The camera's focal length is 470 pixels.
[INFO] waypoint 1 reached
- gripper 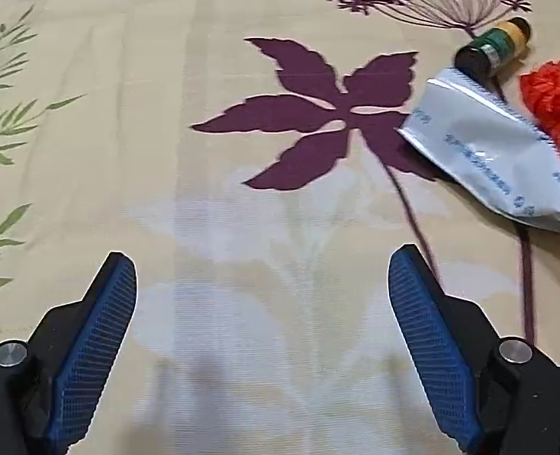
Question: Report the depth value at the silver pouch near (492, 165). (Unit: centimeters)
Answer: about 17.7 cm

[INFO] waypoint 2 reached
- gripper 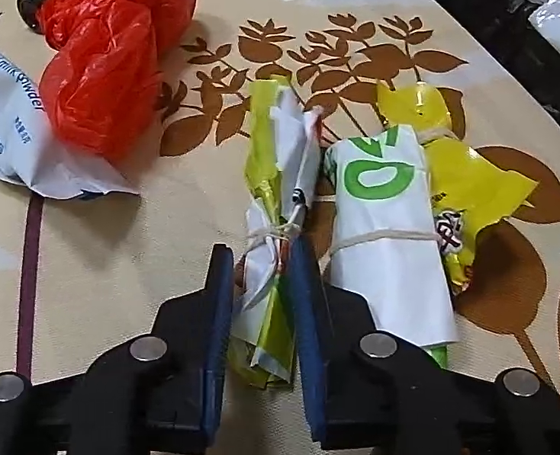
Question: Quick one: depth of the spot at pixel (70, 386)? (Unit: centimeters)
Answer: about 7.8 cm

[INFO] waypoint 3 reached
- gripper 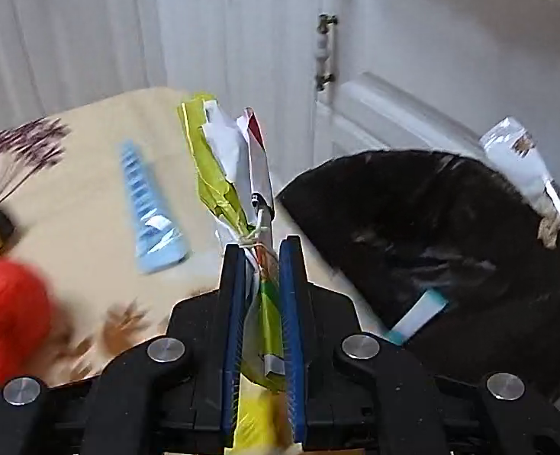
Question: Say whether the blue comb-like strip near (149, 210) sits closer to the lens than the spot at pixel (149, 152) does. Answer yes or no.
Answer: yes

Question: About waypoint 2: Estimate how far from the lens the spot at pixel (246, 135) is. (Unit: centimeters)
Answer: about 16.6 cm

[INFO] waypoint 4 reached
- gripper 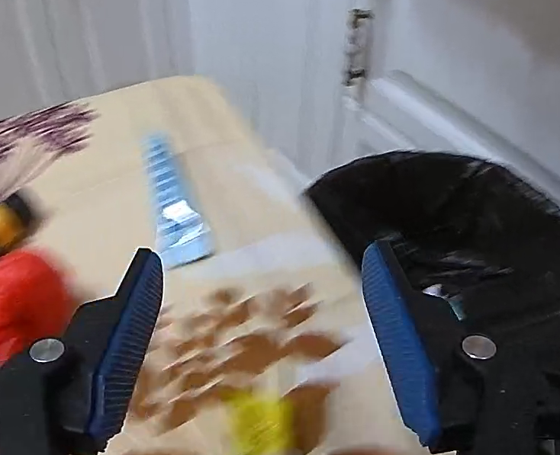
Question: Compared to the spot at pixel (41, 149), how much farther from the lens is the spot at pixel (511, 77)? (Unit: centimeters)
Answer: about 15.1 cm

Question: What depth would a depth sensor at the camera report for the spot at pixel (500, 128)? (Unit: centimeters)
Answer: about 48.5 cm

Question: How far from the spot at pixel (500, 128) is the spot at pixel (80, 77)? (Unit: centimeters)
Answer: about 96.4 cm

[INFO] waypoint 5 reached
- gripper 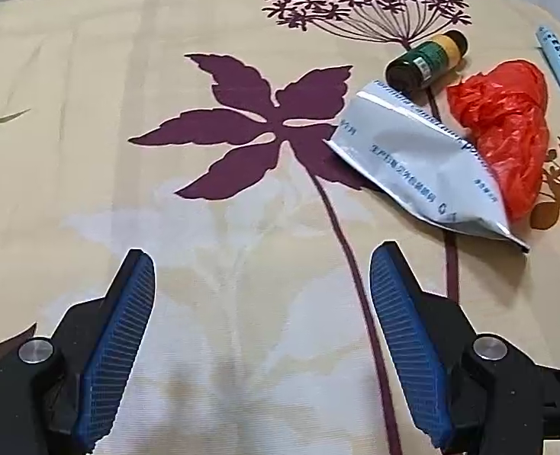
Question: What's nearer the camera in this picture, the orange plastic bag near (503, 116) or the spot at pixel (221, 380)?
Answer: the spot at pixel (221, 380)

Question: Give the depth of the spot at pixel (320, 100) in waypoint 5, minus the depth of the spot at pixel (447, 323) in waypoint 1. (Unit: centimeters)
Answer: 15.6 cm

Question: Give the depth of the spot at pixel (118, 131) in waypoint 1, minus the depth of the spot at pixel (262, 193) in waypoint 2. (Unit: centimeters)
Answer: 7.4 cm

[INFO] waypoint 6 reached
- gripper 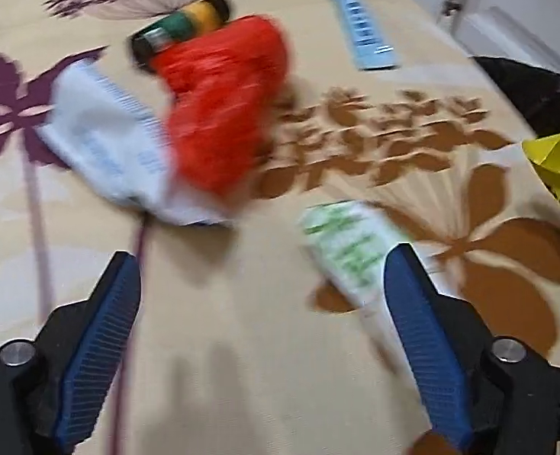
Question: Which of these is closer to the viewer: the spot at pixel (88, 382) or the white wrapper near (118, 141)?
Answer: the spot at pixel (88, 382)

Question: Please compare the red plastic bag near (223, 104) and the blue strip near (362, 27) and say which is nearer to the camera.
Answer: the red plastic bag

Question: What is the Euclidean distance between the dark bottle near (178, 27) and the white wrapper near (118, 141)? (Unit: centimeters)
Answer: about 9.2 cm

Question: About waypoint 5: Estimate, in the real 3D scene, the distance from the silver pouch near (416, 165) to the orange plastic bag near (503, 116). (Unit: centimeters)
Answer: about 4.6 cm

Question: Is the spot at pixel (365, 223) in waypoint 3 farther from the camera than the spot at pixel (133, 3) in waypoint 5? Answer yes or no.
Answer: yes

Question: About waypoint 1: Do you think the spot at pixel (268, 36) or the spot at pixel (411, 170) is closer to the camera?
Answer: the spot at pixel (411, 170)

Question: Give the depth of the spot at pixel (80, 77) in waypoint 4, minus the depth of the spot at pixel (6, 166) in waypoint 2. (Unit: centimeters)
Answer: 90.0 cm

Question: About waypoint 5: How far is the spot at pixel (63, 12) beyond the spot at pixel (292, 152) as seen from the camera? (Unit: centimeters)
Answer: about 7.9 cm

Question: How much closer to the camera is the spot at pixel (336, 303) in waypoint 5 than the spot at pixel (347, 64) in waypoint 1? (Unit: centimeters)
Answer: 7.1 cm

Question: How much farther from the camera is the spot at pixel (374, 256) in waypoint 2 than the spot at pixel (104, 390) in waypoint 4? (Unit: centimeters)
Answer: 3.9 cm

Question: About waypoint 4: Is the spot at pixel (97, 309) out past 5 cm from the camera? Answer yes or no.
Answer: yes

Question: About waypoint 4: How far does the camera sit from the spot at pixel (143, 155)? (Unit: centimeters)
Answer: about 28.7 cm

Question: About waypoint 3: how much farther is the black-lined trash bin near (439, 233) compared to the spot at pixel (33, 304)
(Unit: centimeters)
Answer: about 27.1 cm

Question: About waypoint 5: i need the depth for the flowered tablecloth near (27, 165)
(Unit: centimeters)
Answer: about 20.3 cm

